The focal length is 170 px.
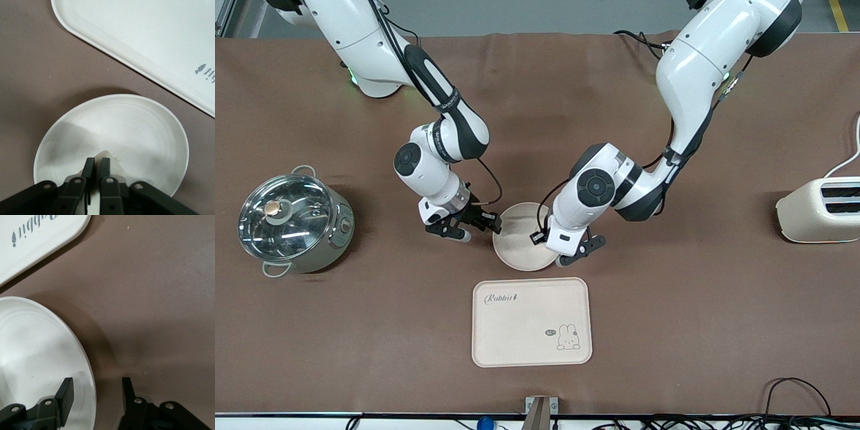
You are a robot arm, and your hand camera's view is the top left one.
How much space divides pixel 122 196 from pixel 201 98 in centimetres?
18.2

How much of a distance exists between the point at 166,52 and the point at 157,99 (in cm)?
5.7

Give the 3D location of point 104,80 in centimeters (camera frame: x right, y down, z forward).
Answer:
(-0.4, -3.2, 20.4)

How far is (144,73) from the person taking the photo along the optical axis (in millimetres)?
207

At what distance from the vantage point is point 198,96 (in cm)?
22.6

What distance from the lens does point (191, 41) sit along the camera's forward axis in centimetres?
20.4

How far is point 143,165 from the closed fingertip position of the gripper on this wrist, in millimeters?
83

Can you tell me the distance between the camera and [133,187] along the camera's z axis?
0.356 feet

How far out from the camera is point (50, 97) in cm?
19.8

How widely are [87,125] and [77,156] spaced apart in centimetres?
4.0

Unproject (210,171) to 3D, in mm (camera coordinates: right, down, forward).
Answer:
(167, 104, 277)

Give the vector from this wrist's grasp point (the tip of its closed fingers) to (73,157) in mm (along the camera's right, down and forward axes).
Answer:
(-30, -6, 38)

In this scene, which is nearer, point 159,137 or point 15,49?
point 15,49

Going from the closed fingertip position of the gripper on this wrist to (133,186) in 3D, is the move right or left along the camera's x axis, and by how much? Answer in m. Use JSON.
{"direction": "right", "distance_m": 0.026}

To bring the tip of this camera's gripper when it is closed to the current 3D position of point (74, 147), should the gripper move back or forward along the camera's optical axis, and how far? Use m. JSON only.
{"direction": "forward", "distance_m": 0.035}

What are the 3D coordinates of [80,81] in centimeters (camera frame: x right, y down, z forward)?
(-3.1, -3.0, 19.9)

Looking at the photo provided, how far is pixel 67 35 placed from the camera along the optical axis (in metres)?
0.184

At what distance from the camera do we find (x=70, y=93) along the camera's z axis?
20.1 cm

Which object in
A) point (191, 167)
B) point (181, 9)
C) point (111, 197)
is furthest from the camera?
point (191, 167)

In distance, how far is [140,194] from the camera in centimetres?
10.2

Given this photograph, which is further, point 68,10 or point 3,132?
point 3,132

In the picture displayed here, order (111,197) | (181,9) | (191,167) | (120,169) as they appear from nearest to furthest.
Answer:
1. (111,197)
2. (120,169)
3. (181,9)
4. (191,167)

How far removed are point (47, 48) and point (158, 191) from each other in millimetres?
168

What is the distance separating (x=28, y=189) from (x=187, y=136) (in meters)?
0.218

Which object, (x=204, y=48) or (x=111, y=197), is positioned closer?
(x=111, y=197)

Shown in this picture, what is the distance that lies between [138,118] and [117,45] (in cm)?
8.5

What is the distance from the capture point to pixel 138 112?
197 mm
